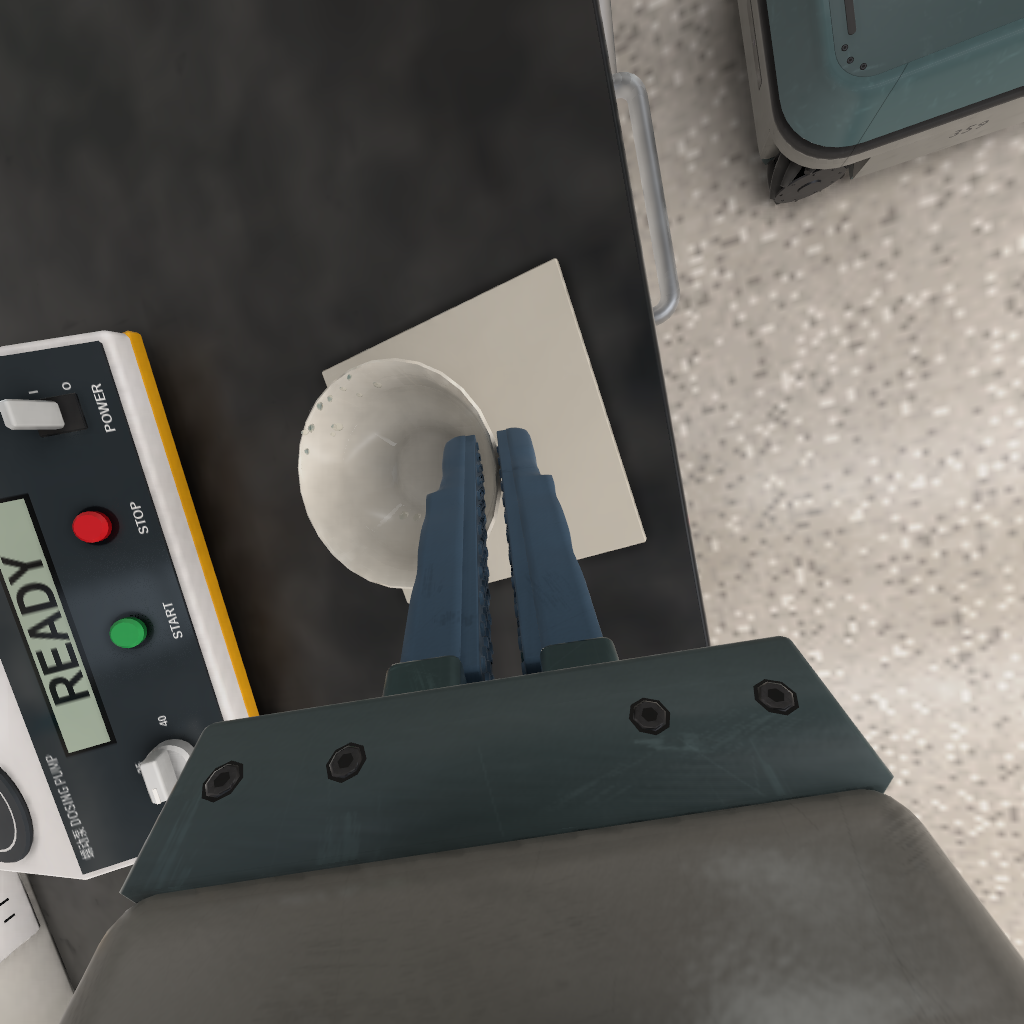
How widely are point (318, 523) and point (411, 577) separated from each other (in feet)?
0.14

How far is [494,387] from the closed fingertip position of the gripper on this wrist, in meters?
0.09

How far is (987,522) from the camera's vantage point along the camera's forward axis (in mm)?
925

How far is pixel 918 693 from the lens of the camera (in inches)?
39.99

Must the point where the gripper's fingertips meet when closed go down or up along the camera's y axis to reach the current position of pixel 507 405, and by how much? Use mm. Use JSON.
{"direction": "up", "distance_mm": 36}

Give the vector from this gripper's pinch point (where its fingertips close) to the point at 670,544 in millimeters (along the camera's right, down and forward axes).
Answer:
(91, 38, 78)

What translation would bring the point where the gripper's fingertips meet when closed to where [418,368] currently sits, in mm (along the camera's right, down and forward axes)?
(-24, -29, -6)

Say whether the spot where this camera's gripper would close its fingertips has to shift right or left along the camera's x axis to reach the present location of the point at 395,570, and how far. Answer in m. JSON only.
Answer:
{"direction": "left", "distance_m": 0.038}

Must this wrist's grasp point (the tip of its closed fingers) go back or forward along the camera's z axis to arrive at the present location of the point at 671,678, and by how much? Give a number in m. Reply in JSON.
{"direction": "back", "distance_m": 0.107}

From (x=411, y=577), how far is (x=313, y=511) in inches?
1.87

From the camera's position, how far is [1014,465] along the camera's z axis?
897mm

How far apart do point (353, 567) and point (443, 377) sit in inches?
3.18

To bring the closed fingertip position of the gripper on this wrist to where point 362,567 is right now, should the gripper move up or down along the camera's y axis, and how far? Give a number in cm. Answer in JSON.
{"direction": "down", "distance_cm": 4.3}

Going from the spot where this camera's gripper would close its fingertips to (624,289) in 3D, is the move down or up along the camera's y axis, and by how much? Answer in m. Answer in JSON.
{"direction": "up", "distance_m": 0.088}

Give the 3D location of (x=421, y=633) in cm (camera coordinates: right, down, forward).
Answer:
(-1.7, 2.2, 8.6)

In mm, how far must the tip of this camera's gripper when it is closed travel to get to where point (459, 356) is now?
108

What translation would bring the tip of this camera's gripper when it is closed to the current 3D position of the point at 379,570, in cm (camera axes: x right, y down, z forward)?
(-4.4, 4.4, 1.6)

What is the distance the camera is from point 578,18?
0.698ft

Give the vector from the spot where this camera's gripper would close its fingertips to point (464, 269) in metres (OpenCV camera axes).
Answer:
(-0.017, -0.108, 0.081)

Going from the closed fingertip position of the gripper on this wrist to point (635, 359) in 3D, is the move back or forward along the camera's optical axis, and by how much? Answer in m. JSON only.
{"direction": "forward", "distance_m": 0.066}
